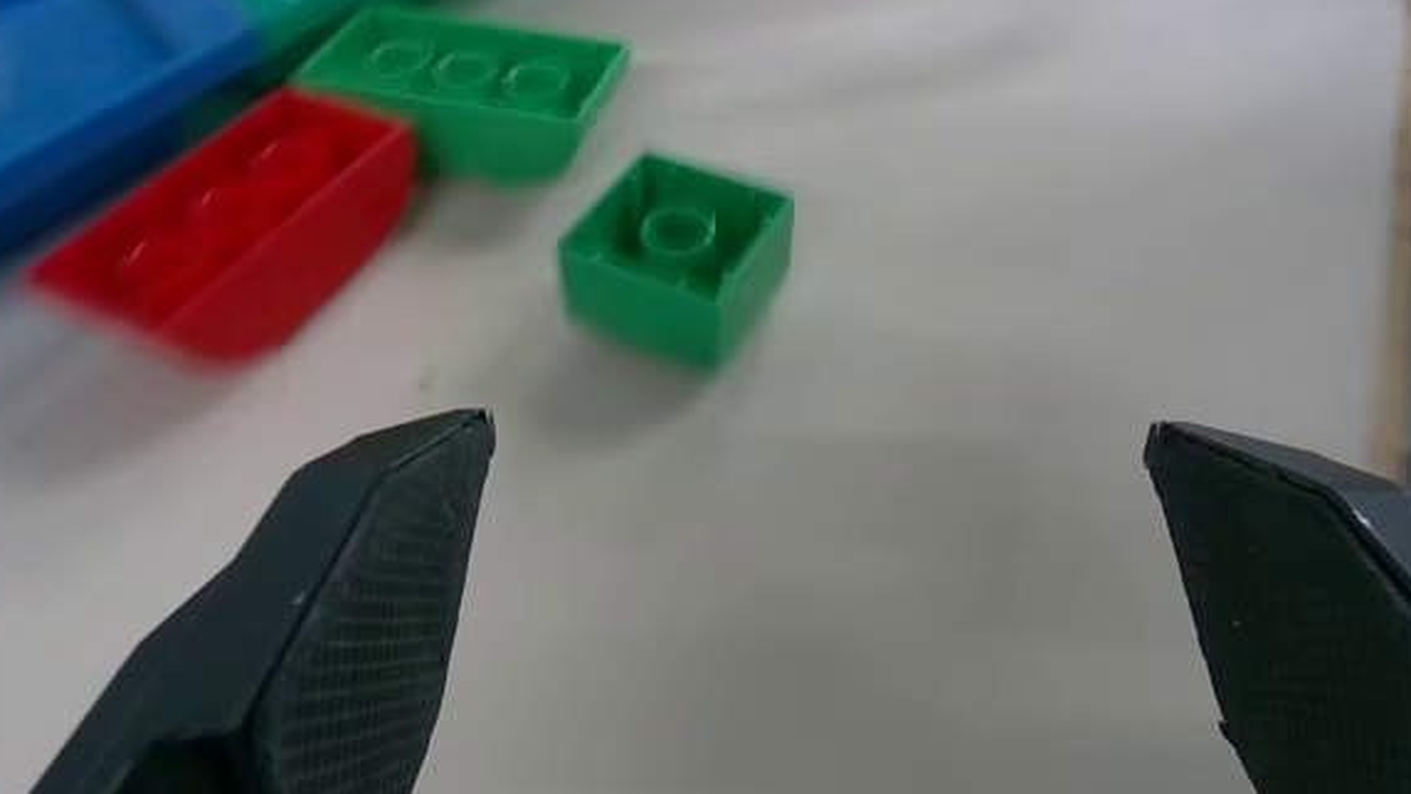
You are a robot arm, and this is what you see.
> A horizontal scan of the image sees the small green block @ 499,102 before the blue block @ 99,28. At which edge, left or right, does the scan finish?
left
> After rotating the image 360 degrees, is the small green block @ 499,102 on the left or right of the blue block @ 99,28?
right
